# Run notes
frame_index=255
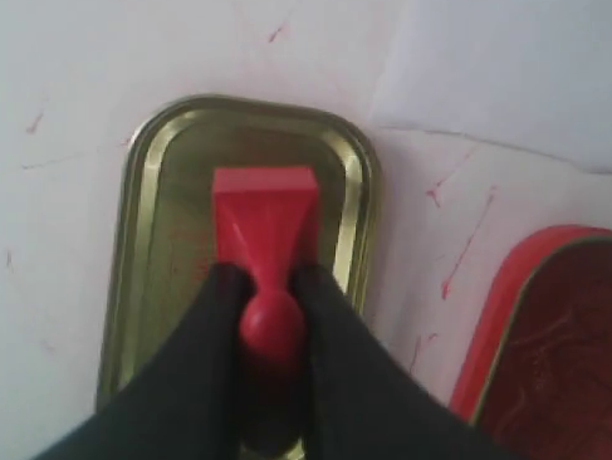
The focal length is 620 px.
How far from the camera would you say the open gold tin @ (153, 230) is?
Somewhere near 207 millimetres.
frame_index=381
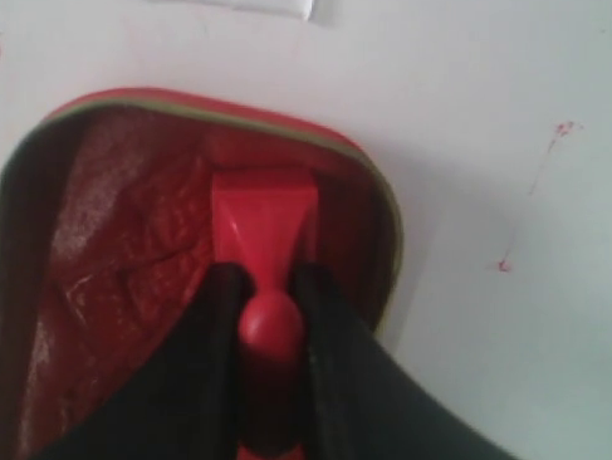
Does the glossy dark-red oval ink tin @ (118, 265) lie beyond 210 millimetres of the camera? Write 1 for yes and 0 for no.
0
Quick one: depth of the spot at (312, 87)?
Its depth is about 129 millimetres.
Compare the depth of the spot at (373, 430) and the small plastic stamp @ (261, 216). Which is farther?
The small plastic stamp @ (261, 216) is the more distant one.
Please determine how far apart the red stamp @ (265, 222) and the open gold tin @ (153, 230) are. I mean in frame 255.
About 102 millimetres.
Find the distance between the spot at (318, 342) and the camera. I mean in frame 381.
Close to 93 millimetres.
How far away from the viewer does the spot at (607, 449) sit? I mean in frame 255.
228 millimetres.
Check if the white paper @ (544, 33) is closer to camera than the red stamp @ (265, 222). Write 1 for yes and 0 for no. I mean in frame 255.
0
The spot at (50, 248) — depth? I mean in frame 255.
It's 208 millimetres away.
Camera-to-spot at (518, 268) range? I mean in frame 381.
The depth is 153 millimetres.
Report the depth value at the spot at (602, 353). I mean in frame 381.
166 millimetres from the camera.
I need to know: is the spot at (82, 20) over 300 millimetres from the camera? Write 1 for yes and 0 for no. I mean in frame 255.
0
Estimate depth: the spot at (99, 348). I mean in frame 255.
It's about 216 millimetres away.
